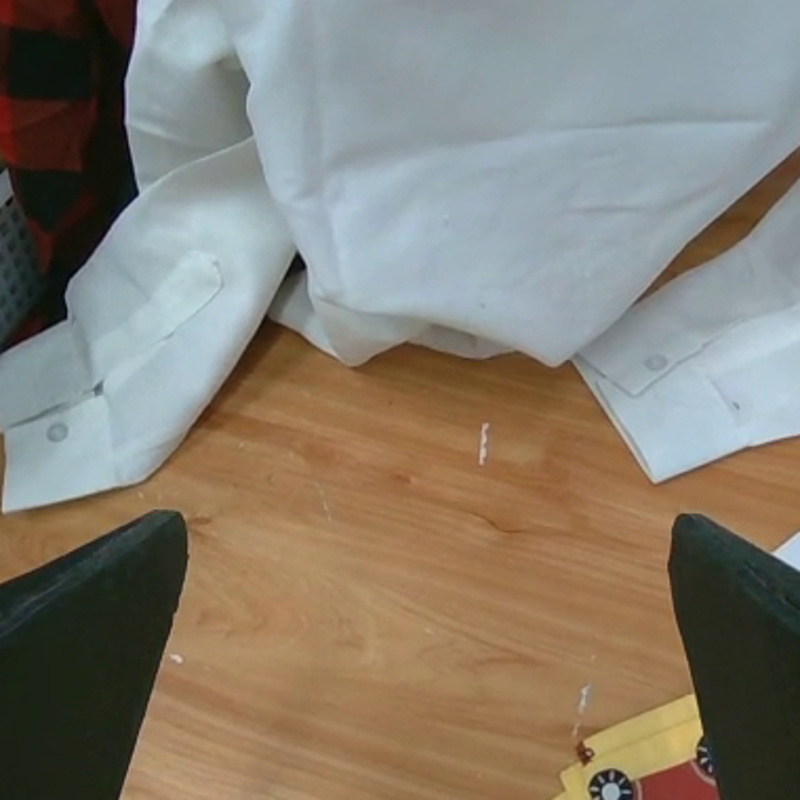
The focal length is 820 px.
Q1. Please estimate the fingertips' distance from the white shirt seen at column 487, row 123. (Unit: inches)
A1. 9 in

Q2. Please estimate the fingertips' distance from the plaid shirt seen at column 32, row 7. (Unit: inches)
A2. 13 in

